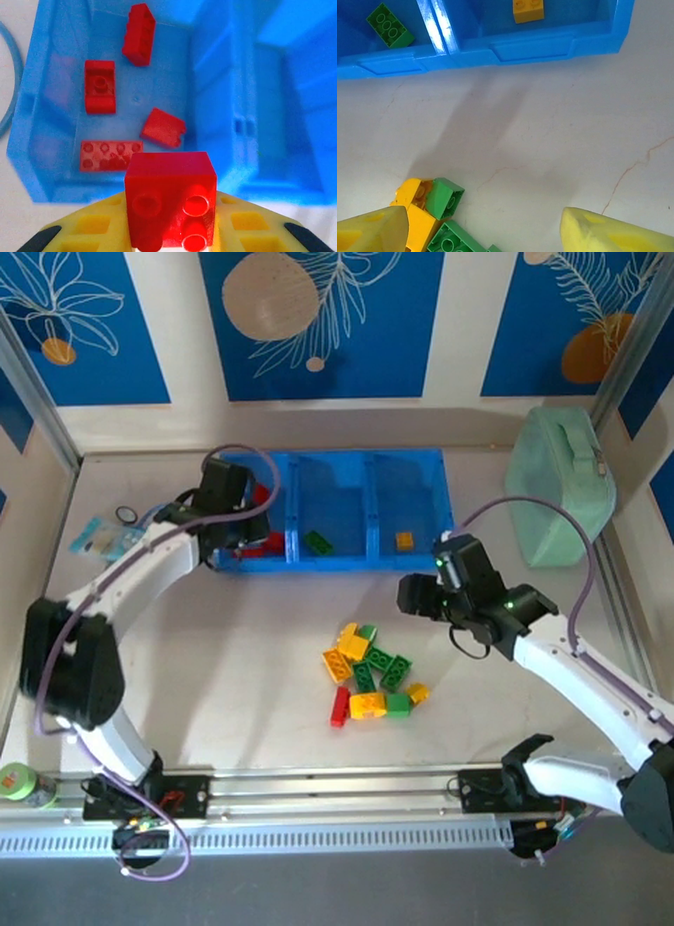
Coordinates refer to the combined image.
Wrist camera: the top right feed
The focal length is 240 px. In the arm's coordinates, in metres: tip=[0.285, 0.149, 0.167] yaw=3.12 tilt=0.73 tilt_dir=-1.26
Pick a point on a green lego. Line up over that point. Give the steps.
Green lego: pixel (390, 25)
Where the gripper would land: (528, 198)
Error right in the picture: about -0.159 m
Error up in the picture: about 0.208 m
Picture right, in the arm's axes = (cos(yaw), sin(yaw)) = (cos(3.12), sin(3.12)) = (-1.000, 0.022)
Picture up, in the arm's axes = (-sin(yaw), cos(yaw)) = (-0.022, -1.000)
Move = error right * picture right + error up * picture up = -0.159 * (-1.000, 0.022) + 0.208 * (-0.022, -1.000) = (0.154, -0.211) m
Goal = tip + move = (0.285, 0.149) + (0.154, -0.211) = (0.439, -0.062) m
Distance to move = sqrt(0.154^2 + (-0.211)^2) = 0.261 m
Lined up before moving (within 0.02 m)? 0.261 >= 0.02, so no
